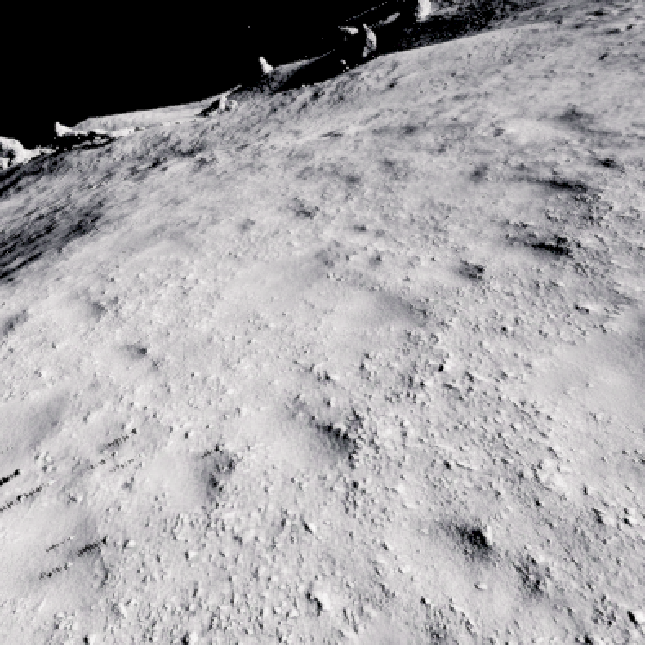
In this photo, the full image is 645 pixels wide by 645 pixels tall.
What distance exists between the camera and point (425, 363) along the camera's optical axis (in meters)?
5.18

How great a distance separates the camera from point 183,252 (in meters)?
8.45

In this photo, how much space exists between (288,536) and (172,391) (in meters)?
2.30

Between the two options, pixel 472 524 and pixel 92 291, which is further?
pixel 92 291

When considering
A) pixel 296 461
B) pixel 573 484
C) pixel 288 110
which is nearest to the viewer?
pixel 573 484

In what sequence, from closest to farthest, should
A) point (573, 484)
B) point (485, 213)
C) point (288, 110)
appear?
point (573, 484), point (485, 213), point (288, 110)

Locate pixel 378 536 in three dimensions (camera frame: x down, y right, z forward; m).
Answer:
(1.50, 0.38, 3.55)

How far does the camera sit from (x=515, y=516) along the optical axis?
141 inches

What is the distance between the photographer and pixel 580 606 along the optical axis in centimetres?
305

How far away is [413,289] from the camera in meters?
6.46

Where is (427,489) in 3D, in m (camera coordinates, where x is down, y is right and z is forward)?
(1.25, 0.77, 3.86)

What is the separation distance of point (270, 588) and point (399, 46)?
61.2 meters

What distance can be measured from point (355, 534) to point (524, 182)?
23.9 feet

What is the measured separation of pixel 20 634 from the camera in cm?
311

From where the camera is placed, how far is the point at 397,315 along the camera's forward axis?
19.6ft

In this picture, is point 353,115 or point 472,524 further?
point 353,115

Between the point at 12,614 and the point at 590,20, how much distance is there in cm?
2727

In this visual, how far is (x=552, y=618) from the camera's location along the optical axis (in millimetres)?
3002

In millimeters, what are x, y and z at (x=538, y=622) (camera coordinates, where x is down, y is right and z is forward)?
(1758, 1250, 2983)

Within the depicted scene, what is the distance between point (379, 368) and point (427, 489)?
1.57 m

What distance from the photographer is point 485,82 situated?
18846 mm

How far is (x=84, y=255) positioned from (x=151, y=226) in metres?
1.65

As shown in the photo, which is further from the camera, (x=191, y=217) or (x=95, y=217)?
(x=95, y=217)
